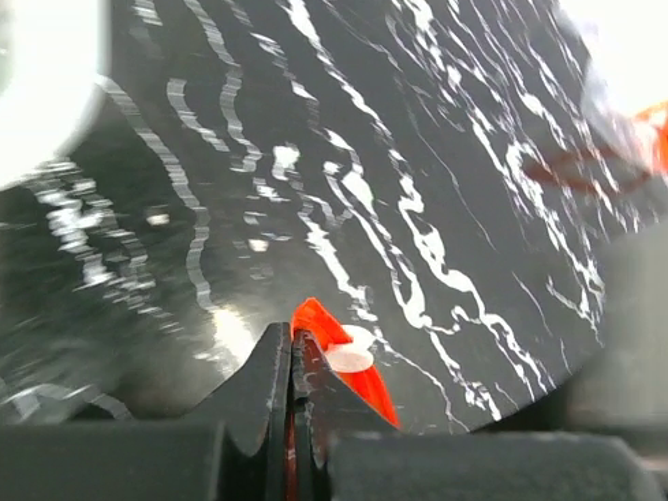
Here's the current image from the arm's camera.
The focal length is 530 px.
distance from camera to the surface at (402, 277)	30.2 cm
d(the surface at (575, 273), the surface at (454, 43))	20.2 cm
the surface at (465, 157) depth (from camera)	38.0 cm
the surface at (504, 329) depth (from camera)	34.3 cm
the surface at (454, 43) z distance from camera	42.5 cm
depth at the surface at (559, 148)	47.4 cm
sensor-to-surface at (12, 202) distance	19.0 cm
